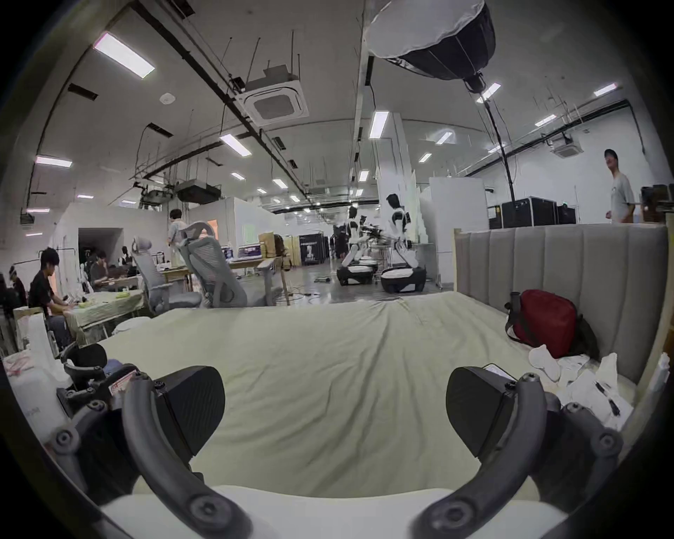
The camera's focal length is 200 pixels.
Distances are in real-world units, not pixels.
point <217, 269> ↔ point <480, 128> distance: 8.50 m
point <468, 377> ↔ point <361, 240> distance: 3.70 m
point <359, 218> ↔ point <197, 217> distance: 6.04 m
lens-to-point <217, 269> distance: 1.09 m
